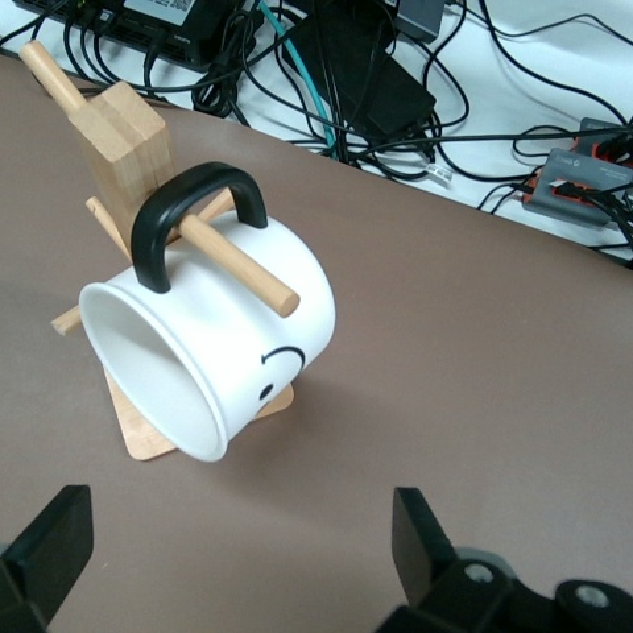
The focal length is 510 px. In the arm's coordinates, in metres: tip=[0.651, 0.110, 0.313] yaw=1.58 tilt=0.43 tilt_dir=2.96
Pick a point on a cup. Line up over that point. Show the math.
Cup: pixel (189, 343)
Spot straight below the gripper: (236, 506)
Gap right in the image ≈ -0.019 m
Gap up in the image ≈ 0.061 m
Image right, in the arm's axes = (cos(yaw), sin(yaw)) = (cos(1.58), sin(1.58)) = (-0.009, 1.000)
Image up, in the arm's axes = (-sin(yaw), cos(yaw)) = (-1.000, -0.009)
Move = gap right × image right + gap up × image up = -0.019 × (-0.009, 1.000) + 0.061 × (-1.000, -0.009) = (-0.061, -0.020) m
Target = tip + move = (0.651, 0.110) + (-0.061, -0.020) = (0.590, 0.090) m
Length of the move = √((-0.061)² + (-0.020)²) = 0.064 m
Lined up to begin with (within 0.02 m)? 0.064 ≥ 0.02, so no
